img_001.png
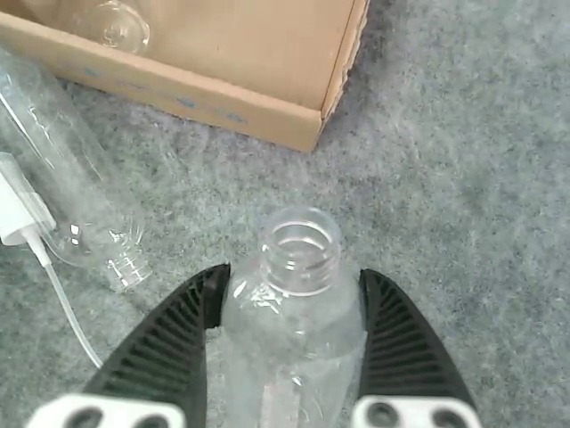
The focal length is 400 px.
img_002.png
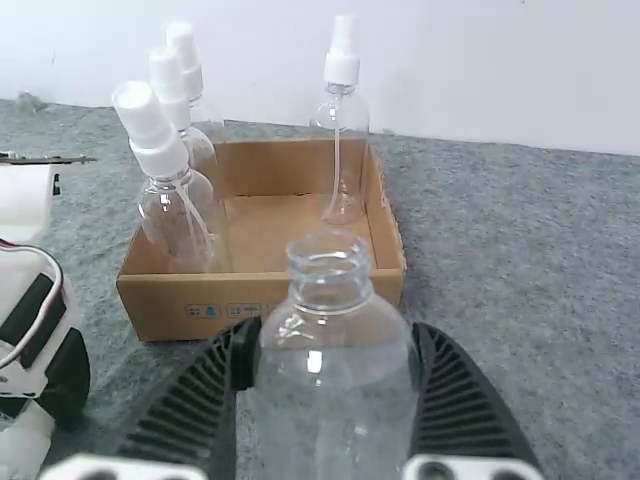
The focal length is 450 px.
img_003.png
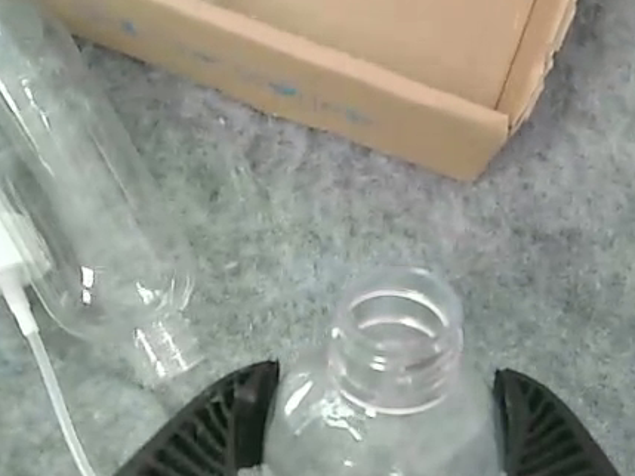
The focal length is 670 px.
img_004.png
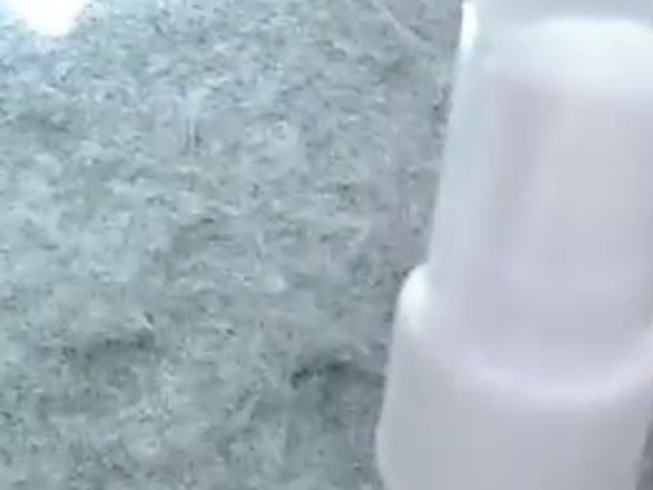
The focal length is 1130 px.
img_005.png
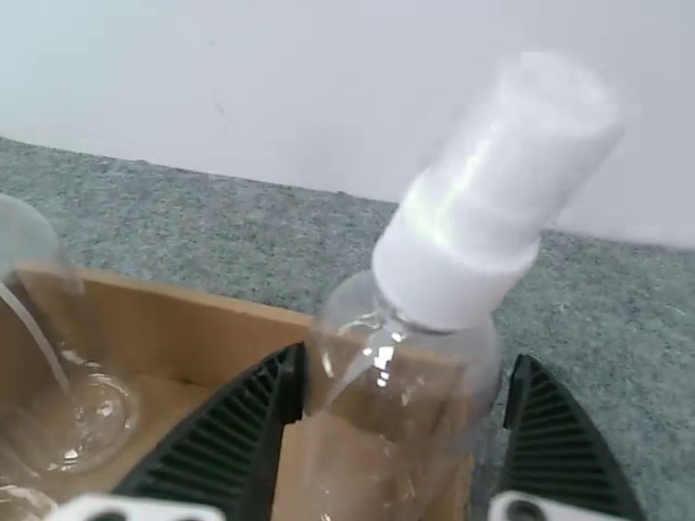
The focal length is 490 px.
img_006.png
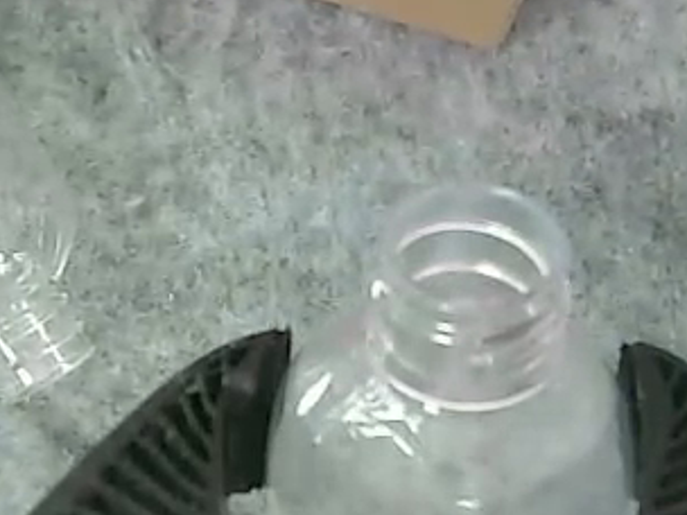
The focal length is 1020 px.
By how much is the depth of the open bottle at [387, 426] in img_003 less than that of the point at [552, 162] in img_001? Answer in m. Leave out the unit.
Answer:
0.108
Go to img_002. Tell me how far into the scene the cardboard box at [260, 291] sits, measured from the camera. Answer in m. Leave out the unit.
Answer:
0.250
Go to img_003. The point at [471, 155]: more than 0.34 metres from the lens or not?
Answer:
no
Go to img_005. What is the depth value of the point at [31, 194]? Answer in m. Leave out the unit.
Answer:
0.306
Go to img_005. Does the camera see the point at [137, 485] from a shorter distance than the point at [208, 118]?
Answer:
yes
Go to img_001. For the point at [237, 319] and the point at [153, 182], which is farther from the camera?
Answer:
point at [153, 182]
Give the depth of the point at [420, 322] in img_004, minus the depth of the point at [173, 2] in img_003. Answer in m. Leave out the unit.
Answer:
-0.081
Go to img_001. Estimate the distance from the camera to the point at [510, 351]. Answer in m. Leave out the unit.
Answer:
0.209
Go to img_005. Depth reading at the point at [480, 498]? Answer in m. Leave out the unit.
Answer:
0.187
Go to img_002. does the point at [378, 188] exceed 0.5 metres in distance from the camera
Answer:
no
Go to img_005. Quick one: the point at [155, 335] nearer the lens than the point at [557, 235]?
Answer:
yes
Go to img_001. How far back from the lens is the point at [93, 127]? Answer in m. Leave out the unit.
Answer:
0.221
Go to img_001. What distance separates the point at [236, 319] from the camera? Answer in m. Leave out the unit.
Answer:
0.123
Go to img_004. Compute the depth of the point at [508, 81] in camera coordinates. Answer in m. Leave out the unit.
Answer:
0.079
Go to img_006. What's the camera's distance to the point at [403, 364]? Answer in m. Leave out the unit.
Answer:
0.124
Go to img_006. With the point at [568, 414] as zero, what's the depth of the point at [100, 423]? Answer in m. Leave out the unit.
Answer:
0.093
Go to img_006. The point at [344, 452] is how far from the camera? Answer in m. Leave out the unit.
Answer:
0.125
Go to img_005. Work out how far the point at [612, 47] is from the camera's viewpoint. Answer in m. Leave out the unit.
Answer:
0.231
